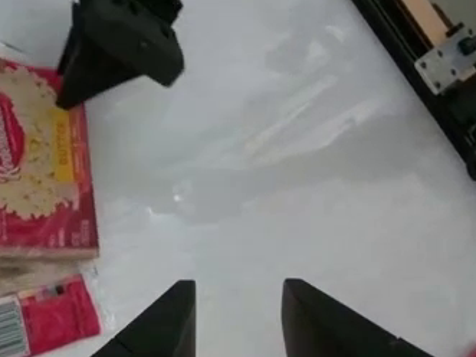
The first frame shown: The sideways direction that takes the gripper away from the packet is right.
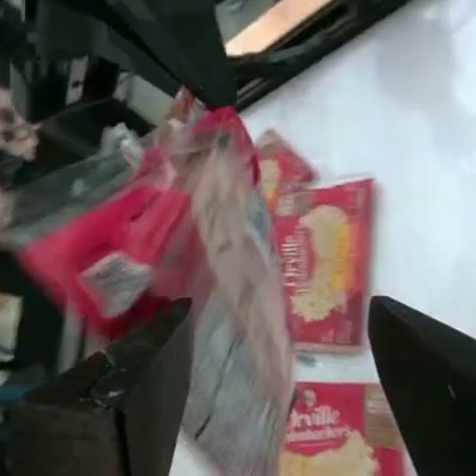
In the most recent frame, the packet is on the right.
